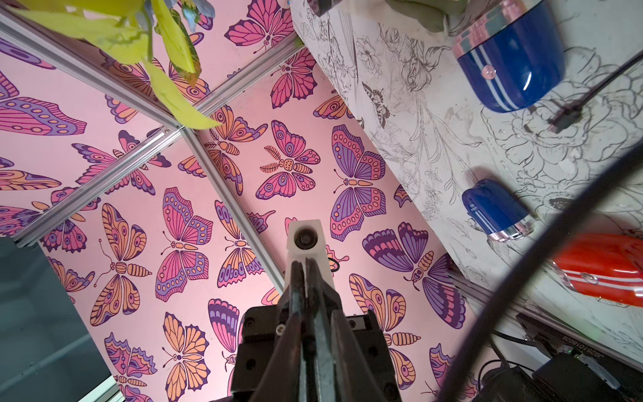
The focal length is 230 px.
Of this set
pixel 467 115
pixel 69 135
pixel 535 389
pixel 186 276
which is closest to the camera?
pixel 467 115

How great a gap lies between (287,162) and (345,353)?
0.604m

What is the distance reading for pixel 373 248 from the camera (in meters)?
0.636

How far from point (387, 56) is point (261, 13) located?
38.4cm

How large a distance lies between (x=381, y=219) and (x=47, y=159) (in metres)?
0.812

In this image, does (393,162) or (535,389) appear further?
(393,162)

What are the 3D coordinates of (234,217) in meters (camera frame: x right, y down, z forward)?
(-0.241, 0.042, 0.616)

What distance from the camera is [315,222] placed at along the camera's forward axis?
21.7 centimetres

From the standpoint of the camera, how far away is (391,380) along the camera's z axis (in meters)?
0.138

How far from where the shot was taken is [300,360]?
0.248ft

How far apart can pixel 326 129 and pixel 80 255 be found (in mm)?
799

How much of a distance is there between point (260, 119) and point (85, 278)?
2.209 ft

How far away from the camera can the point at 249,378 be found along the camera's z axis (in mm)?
143

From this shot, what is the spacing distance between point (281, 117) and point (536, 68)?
584 mm

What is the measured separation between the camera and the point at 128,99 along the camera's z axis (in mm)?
453

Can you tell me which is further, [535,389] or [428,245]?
[428,245]

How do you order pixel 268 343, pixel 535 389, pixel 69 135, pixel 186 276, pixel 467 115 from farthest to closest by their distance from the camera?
pixel 186 276 > pixel 69 135 > pixel 535 389 > pixel 467 115 > pixel 268 343

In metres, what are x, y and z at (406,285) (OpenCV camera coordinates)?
(0.232, 0.217, 0.632)

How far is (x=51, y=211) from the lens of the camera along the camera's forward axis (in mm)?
614

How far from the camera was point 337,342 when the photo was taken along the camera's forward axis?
3.04 inches

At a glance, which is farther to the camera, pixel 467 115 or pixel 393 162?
pixel 393 162

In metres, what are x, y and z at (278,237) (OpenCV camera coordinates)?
(-0.124, 0.097, 0.642)

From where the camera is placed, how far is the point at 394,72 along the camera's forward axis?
0.318 meters
